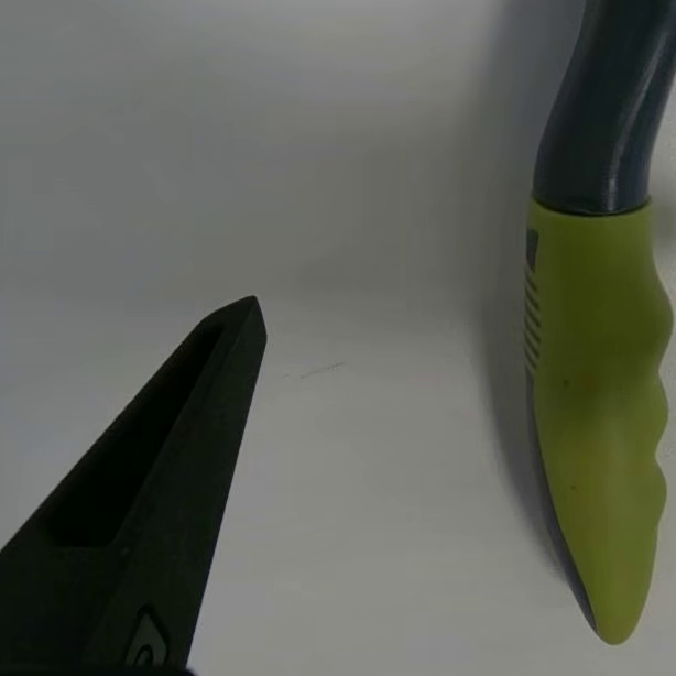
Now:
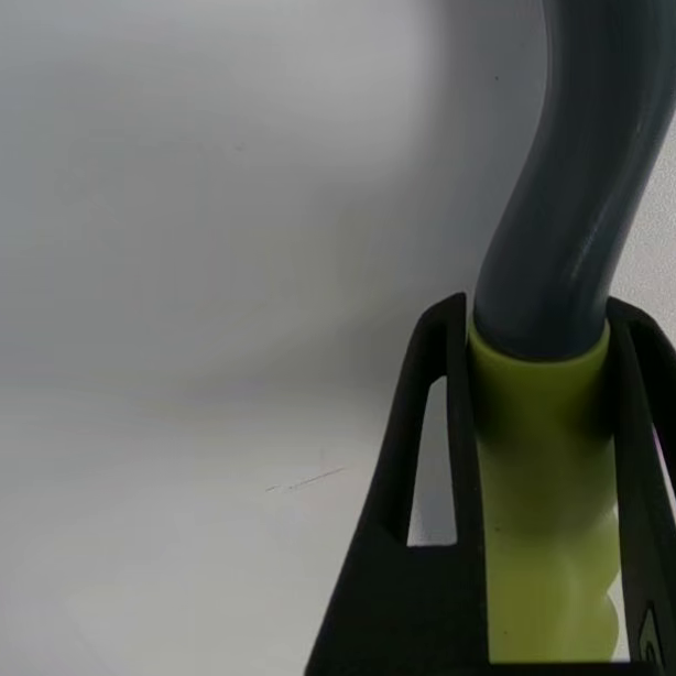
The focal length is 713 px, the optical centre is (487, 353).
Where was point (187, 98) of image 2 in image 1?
[241, 7]
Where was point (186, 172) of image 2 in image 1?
[235, 74]
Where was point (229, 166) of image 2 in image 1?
[272, 71]
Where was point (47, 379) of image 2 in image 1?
[95, 257]
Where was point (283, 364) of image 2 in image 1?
[305, 257]
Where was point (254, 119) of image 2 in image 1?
[298, 30]
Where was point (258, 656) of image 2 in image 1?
[259, 540]
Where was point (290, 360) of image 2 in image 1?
[311, 254]
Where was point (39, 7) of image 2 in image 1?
out of view
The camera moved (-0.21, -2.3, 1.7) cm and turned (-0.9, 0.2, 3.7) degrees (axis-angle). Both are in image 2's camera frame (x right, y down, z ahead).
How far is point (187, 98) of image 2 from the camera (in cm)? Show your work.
In image 1: (241, 7)
Lens distortion: small
With the camera's turn undone = (241, 7) rotated by (0.9, -0.2, -3.7) degrees = (214, 10)
Parallax in y = 10 - 98 = -88 px
Pixels from centre = 10 - 353 = -343 px
Depth = (focal length * move down - pixels from centre * move ahead) / parallax = (713 * (-2.3) - (-343) * 1.7) / (-88) = (-1639.9 - (-583.1)) / (-88) = -1056.8 / (-88) = 12.0 cm
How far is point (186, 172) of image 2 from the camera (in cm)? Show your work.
In image 1: (235, 74)
Lens distortion: small
With the camera's turn undone = (235, 74) rotated by (0.9, -0.2, -3.7) degrees = (213, 78)
Parallax in y = 78 - 172 = -94 px
Pixels from centre = 78 - 353 = -275 px
Depth = (focal length * move down - pixels from centre * move ahead) / parallax = (713 * (-2.3) - (-275) * 1.7) / (-94) = (-1639.9 - (-467.5)) / (-94) = -1172.4 / (-94) = 12.5 cm
